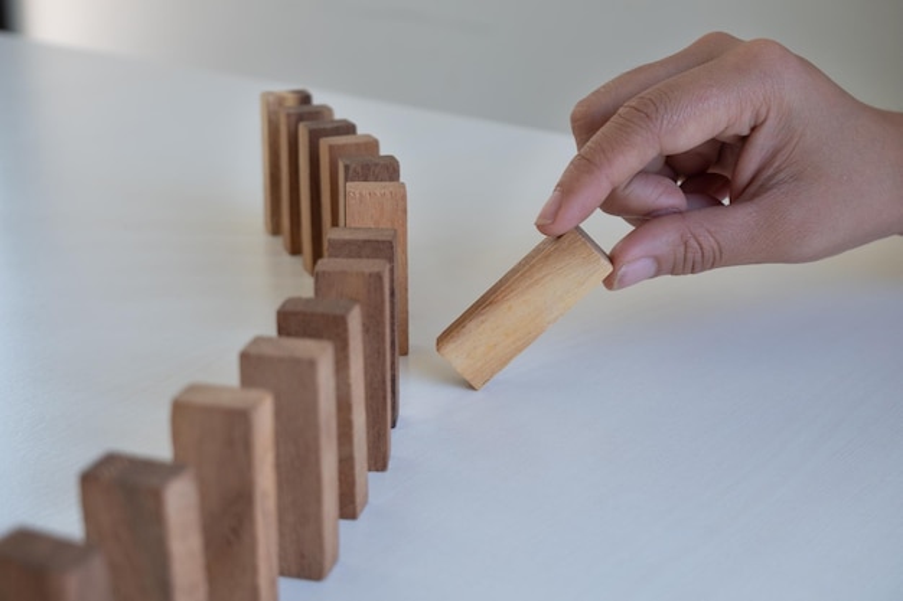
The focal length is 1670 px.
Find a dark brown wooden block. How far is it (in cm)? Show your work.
Pixel: (348, 384)
Endpoints: (322, 300), (362, 510)
Size in pixels = sqrt((362 - 322)^2 + (510 - 300)^2) = 214 px
Physical size: about 6.2 cm
Distance from the camera = focal length * physical size / size in pixels = 1670 * 6.2 / 214 = 48.4 cm
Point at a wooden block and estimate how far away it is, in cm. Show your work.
Pixel: (300, 448)
Endpoints: (289, 339), (318, 578)
Size in pixels = sqrt((318 - 289)^2 + (578 - 339)^2) = 241 px
Physical size: about 6.7 cm
Distance from the camera = focal length * physical size / size in pixels = 1670 * 6.7 / 241 = 46.4 cm
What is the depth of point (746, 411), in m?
0.591
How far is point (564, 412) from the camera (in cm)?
58.7
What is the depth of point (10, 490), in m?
0.523
